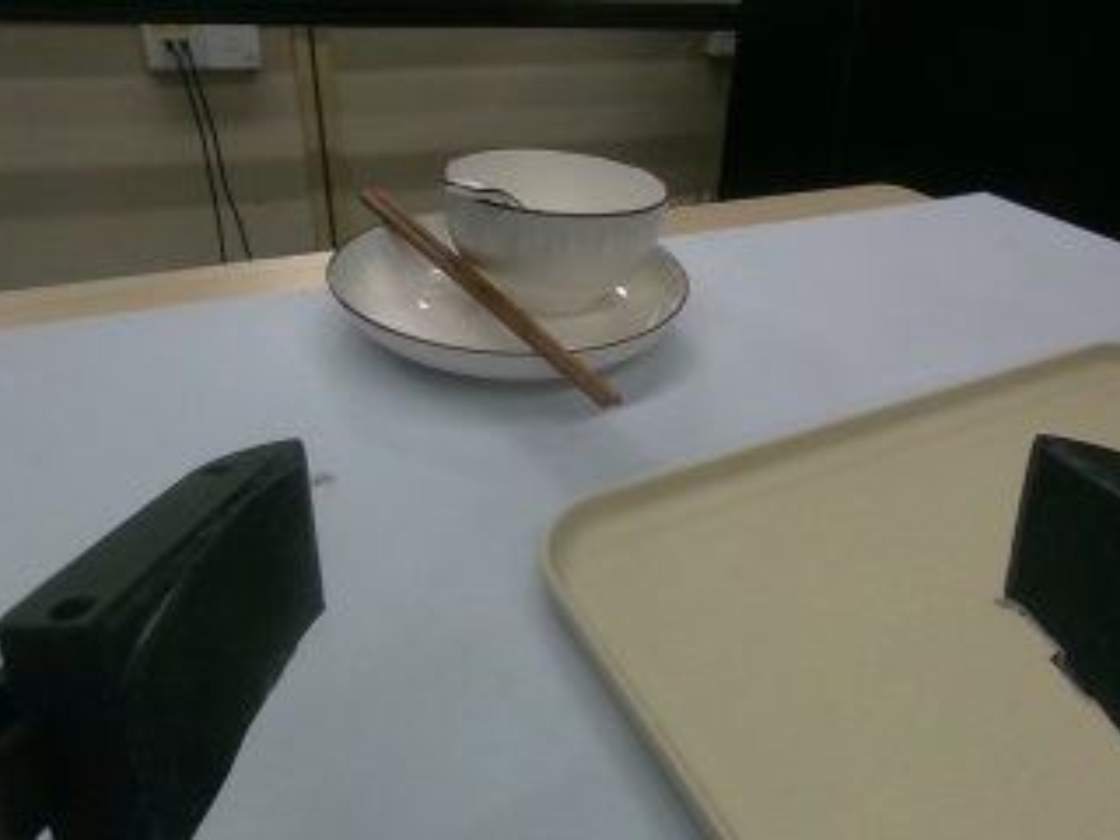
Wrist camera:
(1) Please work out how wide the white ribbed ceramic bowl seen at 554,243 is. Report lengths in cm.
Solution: Around 10.1 cm, I'd say.
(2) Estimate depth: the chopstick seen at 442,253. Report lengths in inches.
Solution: Roughly 15.0 in from the viewpoint.
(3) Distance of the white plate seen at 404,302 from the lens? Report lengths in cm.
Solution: The camera is 40.0 cm from the white plate seen at 404,302.
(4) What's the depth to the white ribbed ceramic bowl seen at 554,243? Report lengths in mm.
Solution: I'd say 348 mm.
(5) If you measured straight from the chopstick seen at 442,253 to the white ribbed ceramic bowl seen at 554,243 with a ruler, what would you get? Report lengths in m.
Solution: The distance is about 0.067 m.
